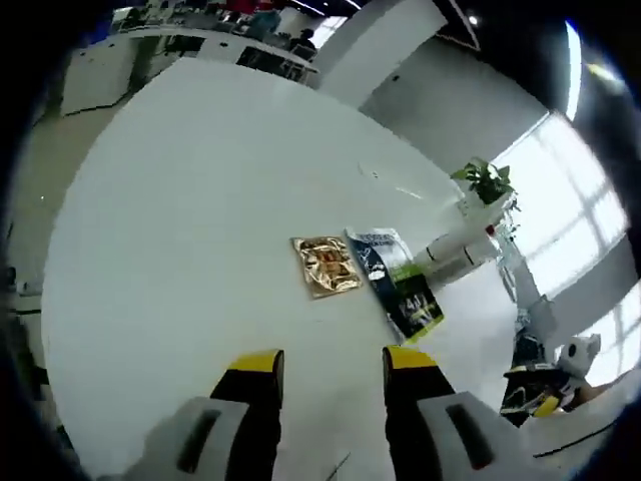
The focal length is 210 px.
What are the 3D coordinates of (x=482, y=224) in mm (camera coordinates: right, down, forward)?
(195, -37, 218)

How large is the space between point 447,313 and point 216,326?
322mm

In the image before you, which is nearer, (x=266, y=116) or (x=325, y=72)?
(x=266, y=116)

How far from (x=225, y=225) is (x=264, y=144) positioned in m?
0.164

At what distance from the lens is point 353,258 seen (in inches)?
9.34

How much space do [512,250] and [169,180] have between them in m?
2.532

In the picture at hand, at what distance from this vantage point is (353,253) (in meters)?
0.241

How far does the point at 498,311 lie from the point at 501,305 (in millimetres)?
105

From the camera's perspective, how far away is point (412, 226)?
38.5 centimetres

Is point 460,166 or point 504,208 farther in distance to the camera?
point 460,166

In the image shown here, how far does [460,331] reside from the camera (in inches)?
11.61

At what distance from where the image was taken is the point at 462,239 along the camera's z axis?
23.9 cm

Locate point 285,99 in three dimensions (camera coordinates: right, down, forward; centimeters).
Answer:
(-11.3, -39.5, 42.9)

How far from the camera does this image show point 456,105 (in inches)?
73.04

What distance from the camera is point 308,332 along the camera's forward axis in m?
0.162

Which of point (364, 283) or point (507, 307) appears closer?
point (364, 283)

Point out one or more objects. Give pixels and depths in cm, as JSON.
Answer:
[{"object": "smaller crinkled gold foil sachet", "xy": [326, 266], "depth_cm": 20.8}, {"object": "broad white round table", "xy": [180, 230], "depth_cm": 14.1}]

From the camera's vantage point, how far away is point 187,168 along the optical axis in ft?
0.564
